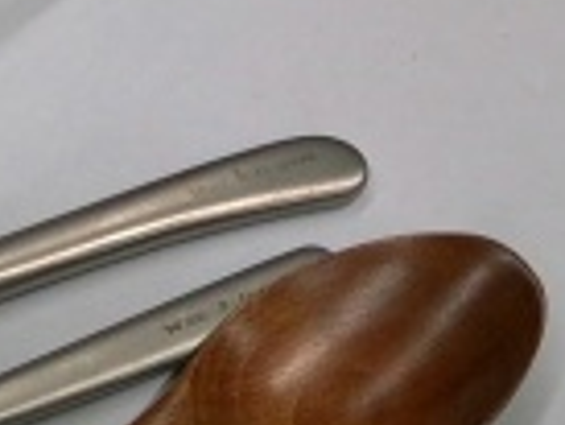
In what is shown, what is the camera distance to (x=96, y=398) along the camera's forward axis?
161 mm

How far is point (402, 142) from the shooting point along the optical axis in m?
0.209

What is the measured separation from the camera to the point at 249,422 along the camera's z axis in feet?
0.481

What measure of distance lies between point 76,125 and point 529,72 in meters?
0.116

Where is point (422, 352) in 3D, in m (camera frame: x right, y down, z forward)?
(0.023, 0.023, 0.154)

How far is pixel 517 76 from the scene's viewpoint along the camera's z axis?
0.750ft

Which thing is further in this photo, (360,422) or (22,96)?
(22,96)

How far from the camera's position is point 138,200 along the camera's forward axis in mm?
183

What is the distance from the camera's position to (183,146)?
20.0cm

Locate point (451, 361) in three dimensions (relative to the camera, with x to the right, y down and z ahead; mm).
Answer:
(28, 24, 155)

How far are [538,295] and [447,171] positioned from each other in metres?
0.047

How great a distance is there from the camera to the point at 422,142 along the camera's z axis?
0.210 metres

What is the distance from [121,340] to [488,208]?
0.281 feet

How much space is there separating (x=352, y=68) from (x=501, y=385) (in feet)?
0.309

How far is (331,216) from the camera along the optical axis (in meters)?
0.192

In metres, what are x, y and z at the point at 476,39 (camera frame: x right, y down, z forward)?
(0.052, -0.046, 0.236)

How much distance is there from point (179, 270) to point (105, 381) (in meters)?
0.028

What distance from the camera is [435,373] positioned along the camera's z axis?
15.3 cm

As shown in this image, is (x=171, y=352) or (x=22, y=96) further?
(x=22, y=96)

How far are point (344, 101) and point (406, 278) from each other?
0.067m
